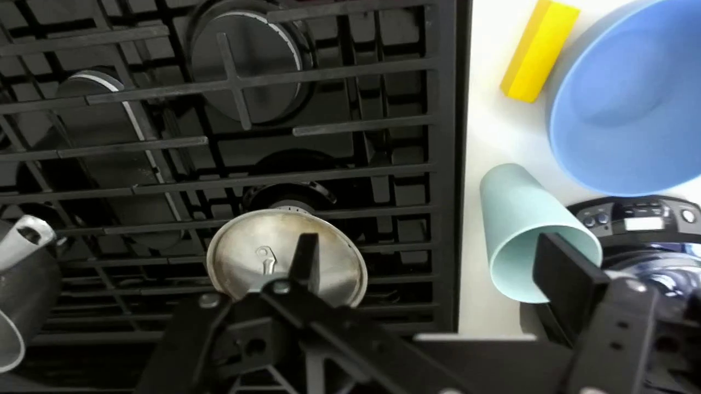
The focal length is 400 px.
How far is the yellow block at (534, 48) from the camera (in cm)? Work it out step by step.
Actual size ~ 3.7 cm
Opposite edges: (520, 42), (556, 59)
Apparent size = sqrt((556 - 520)**2 + (59 - 42)**2) = 40 px
Depth = focal length * actual size / apparent size = 400 * 3.7 / 40 = 37.0 cm
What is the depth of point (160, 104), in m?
0.420
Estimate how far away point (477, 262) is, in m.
0.543
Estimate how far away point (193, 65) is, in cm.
38.5
